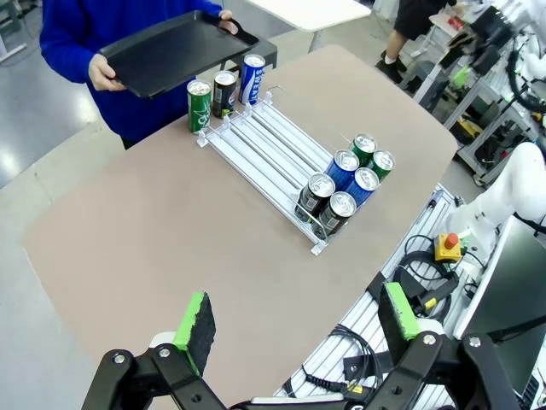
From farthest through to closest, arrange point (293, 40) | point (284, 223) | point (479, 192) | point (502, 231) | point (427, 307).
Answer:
point (293, 40) > point (479, 192) > point (502, 231) > point (427, 307) > point (284, 223)

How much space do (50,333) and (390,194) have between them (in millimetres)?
1553

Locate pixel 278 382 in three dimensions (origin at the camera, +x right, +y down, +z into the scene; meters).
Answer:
(0.011, 0.317, 0.506)

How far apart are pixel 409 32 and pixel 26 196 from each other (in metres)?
2.967

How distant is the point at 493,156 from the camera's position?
2.035 metres

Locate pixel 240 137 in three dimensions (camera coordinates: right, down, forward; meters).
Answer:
(-0.079, -0.174, 0.733)

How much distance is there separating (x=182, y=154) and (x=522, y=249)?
1167mm

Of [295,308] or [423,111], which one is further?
[423,111]

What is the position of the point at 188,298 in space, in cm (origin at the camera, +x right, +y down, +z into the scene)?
(-15.6, 16.7, 54.7)

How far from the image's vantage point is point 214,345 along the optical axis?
20.37 inches

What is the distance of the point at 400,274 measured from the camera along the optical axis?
2.632 feet

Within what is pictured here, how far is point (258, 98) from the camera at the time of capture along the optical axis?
32.06 inches

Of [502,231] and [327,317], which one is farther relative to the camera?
[502,231]

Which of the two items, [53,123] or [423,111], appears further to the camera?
[53,123]

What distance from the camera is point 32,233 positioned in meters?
0.524

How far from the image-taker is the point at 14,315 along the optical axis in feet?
3.607

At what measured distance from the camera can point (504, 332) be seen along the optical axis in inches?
19.13

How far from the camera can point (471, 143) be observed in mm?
2070

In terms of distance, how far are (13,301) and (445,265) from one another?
191.1cm

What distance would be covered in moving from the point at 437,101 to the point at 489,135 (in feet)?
2.083

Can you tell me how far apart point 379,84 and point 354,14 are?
583 millimetres

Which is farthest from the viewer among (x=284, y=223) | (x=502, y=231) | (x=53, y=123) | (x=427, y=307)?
(x=53, y=123)

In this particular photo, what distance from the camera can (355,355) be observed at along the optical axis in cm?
68.8
